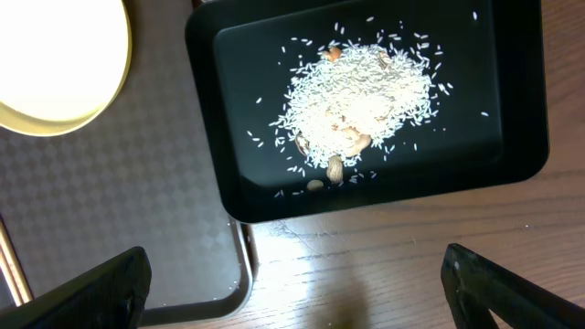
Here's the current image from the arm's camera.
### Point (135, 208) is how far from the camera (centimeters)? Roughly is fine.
31 cm.

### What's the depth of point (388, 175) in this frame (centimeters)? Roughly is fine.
28 cm.

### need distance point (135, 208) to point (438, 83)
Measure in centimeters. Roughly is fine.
32 cm.

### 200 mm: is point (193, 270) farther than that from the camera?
Yes.

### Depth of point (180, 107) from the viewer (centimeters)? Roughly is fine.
29 cm.

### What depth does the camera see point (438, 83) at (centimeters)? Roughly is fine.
27 cm.

